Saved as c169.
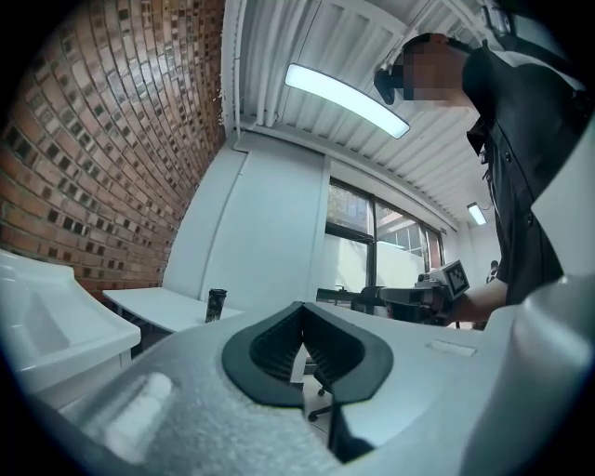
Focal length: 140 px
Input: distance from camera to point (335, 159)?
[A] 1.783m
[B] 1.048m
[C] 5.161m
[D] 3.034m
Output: A
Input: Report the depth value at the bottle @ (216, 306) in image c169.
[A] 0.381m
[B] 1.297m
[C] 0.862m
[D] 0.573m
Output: D
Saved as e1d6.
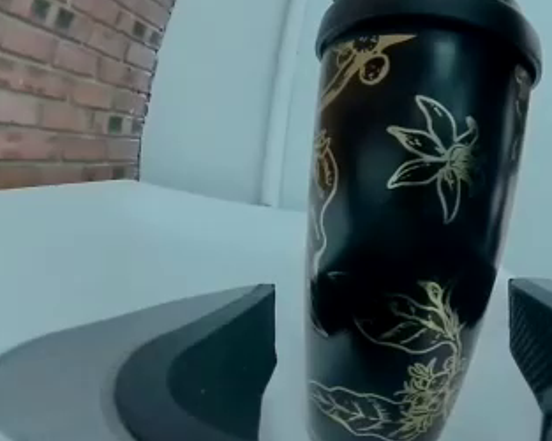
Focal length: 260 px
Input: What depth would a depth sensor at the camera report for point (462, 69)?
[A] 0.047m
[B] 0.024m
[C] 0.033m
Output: A
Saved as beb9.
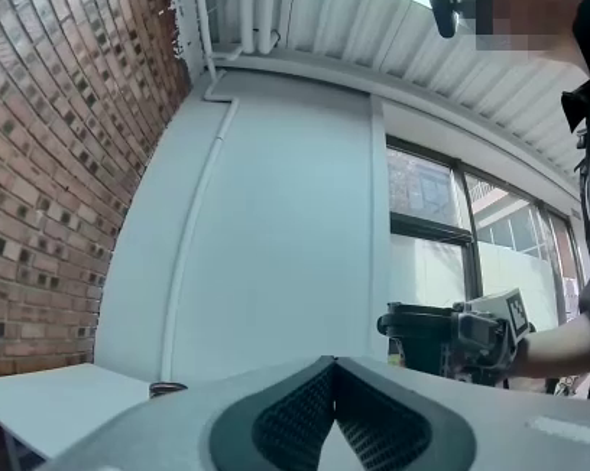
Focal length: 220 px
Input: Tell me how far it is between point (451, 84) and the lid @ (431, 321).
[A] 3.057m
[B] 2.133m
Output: B
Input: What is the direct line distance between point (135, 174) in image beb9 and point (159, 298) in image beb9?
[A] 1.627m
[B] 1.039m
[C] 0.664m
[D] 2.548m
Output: C
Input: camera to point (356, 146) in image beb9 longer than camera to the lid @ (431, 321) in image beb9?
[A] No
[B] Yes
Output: B
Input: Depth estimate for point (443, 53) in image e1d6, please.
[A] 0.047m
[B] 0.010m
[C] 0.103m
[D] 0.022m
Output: A
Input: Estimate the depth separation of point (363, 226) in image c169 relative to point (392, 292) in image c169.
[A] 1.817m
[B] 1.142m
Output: A
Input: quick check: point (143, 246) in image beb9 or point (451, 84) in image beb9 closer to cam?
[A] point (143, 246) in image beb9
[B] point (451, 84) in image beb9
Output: A
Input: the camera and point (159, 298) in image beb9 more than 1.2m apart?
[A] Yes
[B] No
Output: B
